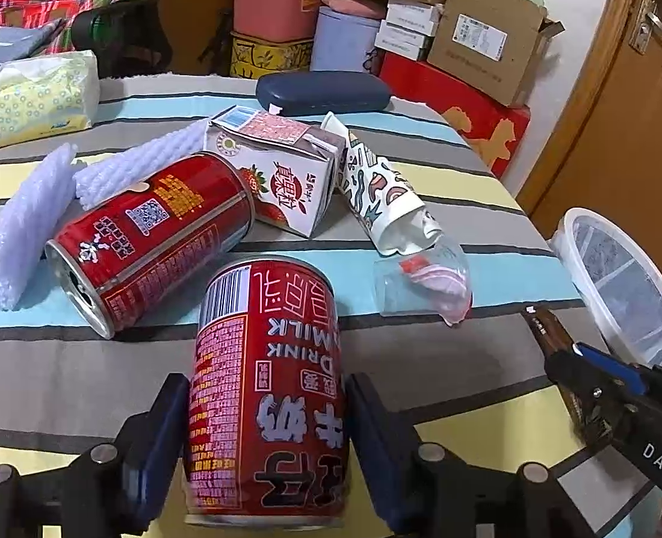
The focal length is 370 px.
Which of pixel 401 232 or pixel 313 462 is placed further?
pixel 401 232

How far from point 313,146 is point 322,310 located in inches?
3.78

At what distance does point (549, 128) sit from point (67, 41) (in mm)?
1094

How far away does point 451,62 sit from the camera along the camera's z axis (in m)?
0.75

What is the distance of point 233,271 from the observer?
0.12 m

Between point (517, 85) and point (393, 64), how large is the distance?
312 millimetres

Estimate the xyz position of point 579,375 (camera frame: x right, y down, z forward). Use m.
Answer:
(0.132, 0.052, 0.155)

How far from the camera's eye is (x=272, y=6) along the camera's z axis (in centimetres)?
76.5

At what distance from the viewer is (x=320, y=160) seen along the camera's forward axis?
17.3 cm

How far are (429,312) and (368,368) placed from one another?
0.05 m

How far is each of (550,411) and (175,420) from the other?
188 millimetres

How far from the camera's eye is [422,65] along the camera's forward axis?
2.572 feet

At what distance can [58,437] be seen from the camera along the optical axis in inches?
3.91

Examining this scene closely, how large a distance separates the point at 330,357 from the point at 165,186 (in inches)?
3.66

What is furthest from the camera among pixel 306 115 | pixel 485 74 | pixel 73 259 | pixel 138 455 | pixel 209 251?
pixel 485 74

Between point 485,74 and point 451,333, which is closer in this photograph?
point 451,333

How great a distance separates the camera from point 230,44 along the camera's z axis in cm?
89.4

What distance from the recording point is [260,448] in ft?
0.26

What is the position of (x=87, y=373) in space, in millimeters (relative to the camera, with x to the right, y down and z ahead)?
(-96, 42, 120)

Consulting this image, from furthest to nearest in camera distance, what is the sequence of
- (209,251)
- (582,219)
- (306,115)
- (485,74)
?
1. (485,74)
2. (582,219)
3. (306,115)
4. (209,251)

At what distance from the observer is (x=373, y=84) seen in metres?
0.35

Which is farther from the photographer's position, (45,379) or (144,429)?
(45,379)

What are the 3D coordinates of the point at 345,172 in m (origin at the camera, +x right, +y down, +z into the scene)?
(0.009, -0.054, 0.202)
